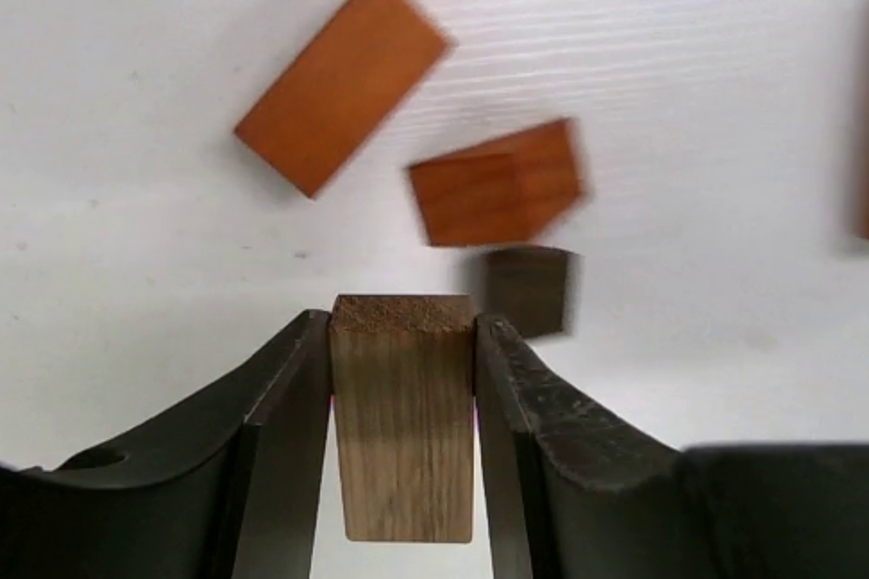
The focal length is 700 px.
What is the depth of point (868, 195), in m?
0.251
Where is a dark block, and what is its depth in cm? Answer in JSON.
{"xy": [524, 276], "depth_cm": 22.3}
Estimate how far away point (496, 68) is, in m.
0.222
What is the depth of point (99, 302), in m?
0.224
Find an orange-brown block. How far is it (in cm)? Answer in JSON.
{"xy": [378, 47], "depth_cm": 18.5}
